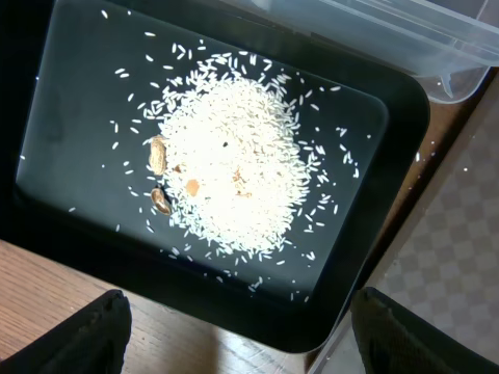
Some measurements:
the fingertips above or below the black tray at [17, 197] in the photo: below
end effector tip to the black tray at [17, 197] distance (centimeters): 24.8
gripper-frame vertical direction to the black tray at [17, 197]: down
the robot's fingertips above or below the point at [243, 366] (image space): above
